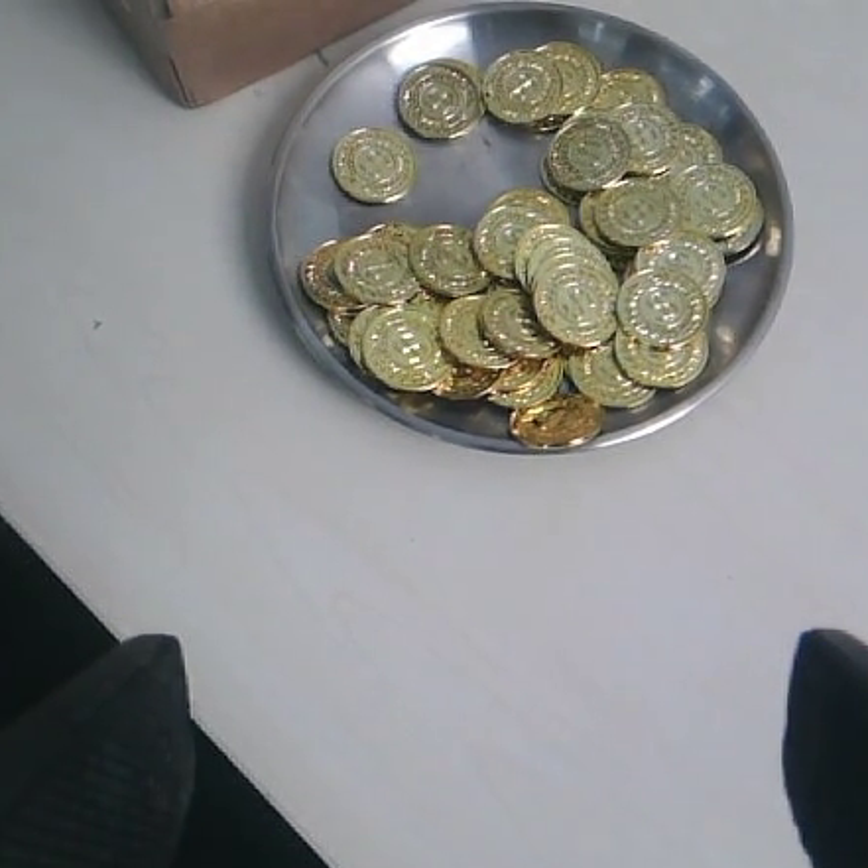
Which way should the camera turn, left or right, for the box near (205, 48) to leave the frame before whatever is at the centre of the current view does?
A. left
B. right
B

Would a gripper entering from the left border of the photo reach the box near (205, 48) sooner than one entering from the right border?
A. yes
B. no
A

